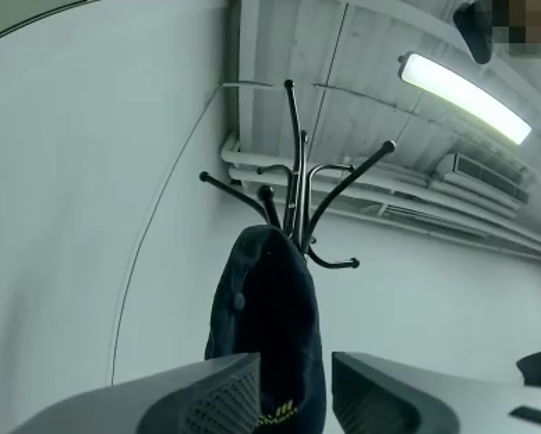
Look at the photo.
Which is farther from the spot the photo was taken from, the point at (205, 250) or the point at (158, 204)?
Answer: the point at (205, 250)
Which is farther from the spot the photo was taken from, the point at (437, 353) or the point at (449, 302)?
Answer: the point at (449, 302)
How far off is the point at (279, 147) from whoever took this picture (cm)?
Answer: 195 centimetres
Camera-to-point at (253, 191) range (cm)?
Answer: 194 centimetres
